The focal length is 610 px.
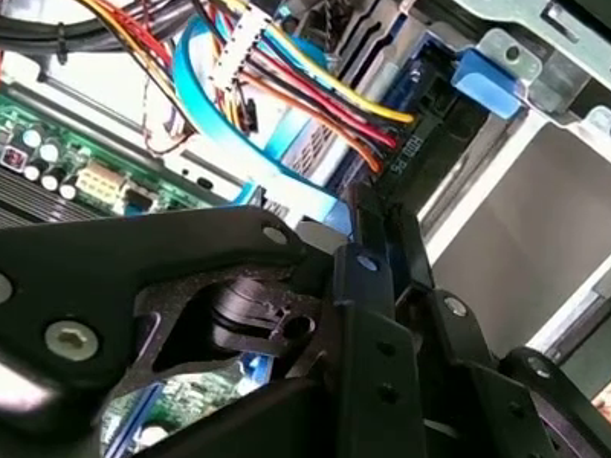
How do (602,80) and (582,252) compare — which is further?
(582,252)

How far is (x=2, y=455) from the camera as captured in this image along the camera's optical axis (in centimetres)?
6.6

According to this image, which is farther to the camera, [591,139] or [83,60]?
[83,60]

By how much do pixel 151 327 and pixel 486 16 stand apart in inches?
3.83

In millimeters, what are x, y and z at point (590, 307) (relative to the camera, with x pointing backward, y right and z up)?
(-167, 81, -22)

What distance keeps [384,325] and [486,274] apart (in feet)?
0.571

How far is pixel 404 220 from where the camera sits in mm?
154

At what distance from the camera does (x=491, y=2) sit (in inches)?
5.20

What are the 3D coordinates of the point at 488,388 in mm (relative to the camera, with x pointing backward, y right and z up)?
(-93, 29, -25)

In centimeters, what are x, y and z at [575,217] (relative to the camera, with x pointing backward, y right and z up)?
(-21.5, 9.8, 0.4)

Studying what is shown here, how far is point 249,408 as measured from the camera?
0.263 ft

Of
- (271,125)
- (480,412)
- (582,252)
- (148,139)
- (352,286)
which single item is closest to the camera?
(480,412)

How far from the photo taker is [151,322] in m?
0.093

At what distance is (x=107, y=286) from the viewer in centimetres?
8.1

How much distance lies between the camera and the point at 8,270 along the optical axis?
0.248ft

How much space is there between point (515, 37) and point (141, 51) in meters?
0.135

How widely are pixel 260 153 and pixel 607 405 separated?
0.354 meters

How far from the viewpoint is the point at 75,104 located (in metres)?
0.302

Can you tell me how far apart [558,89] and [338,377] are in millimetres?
111

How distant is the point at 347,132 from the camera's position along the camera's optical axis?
158 mm

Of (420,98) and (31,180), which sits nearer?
(420,98)

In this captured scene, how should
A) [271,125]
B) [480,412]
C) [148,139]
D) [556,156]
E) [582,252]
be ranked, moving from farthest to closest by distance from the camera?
1. [148,139]
2. [271,125]
3. [556,156]
4. [582,252]
5. [480,412]
